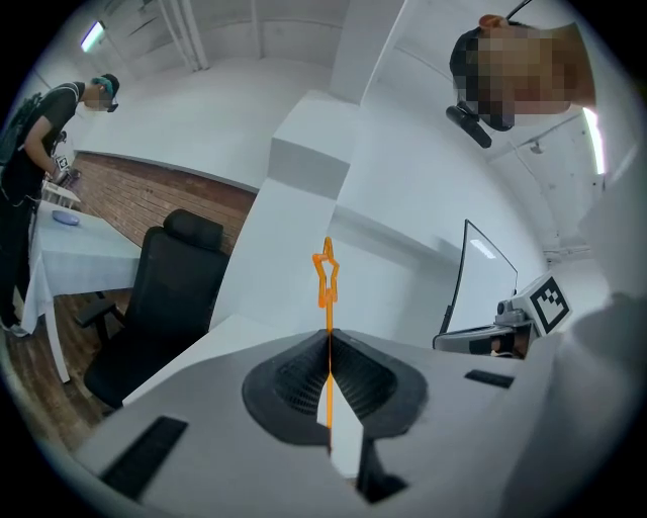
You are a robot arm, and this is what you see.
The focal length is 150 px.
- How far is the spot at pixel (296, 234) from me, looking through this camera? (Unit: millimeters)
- 735 mm from the camera.
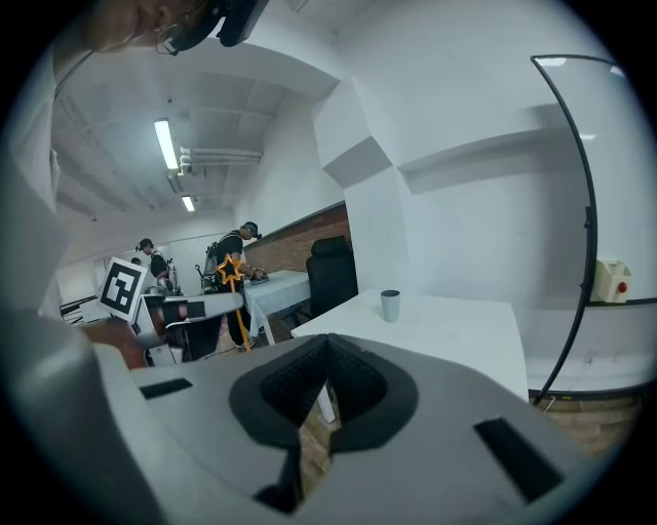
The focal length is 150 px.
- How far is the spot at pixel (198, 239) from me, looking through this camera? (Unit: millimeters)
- 3913 mm from the camera.
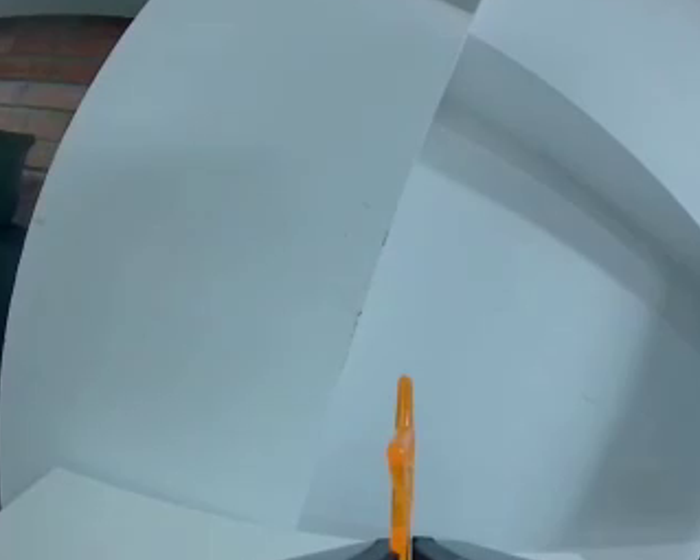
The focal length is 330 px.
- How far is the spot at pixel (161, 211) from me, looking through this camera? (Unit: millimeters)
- 341 mm from the camera.
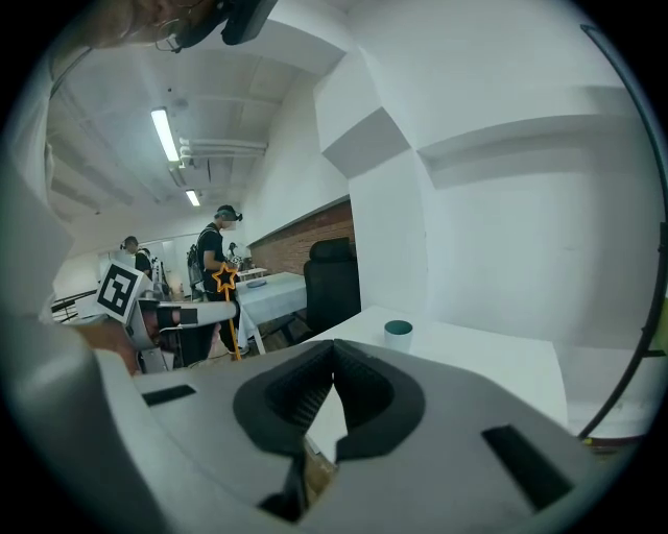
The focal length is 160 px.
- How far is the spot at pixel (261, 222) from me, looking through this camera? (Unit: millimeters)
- 2659 mm from the camera.
